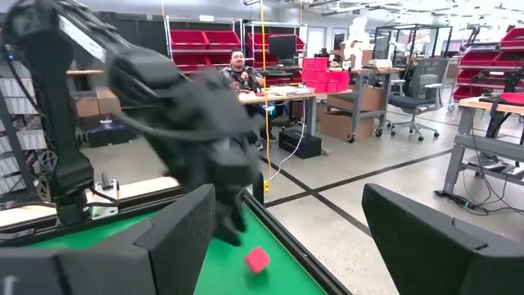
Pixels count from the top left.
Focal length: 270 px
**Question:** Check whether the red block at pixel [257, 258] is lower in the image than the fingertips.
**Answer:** Yes

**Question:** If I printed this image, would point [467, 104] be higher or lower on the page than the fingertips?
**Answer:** Higher

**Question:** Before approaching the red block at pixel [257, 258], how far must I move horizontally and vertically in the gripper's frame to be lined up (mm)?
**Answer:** Left by 21mm, down by 274mm

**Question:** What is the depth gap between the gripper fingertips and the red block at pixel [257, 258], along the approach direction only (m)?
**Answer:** 0.256m

